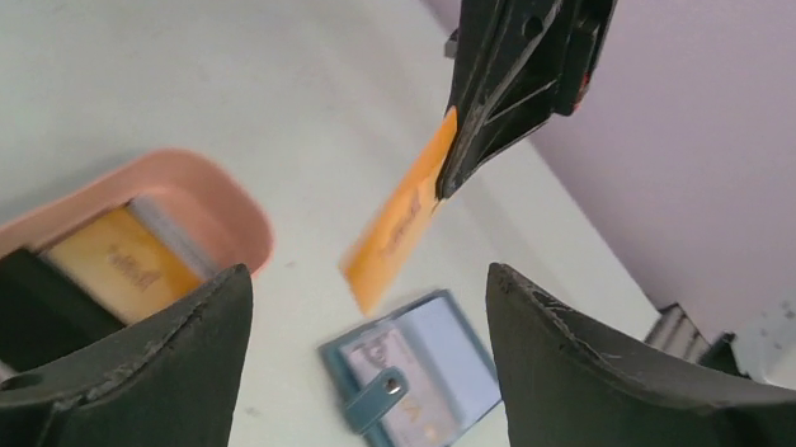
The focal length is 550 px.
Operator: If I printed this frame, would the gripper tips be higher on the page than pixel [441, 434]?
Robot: Yes.
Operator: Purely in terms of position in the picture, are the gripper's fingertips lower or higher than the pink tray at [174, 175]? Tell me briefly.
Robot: The gripper's fingertips are lower in the picture.
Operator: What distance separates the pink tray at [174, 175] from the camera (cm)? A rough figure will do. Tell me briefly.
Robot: Maybe 37cm.
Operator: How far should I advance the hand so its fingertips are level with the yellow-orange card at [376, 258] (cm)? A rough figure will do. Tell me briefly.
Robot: I'd say 4cm.
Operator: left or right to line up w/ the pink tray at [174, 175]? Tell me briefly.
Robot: Left, I think.
